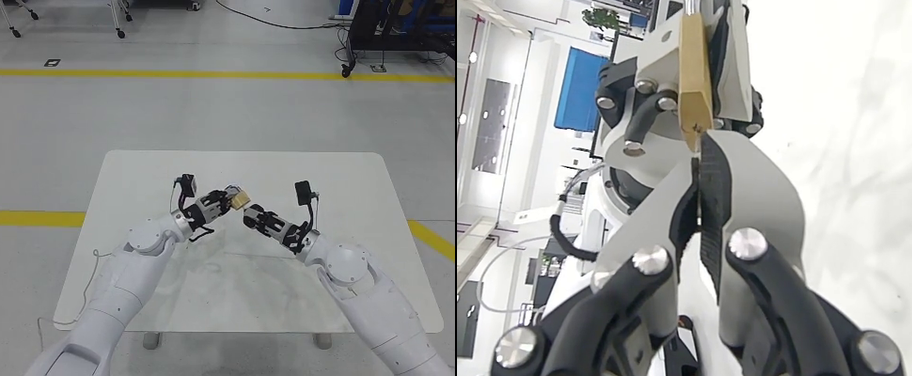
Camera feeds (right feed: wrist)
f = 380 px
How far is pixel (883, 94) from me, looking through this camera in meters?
around 0.28 m
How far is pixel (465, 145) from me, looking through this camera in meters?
around 6.36 m
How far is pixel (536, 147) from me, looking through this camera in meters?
around 6.66 m
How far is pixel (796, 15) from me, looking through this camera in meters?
around 0.42 m
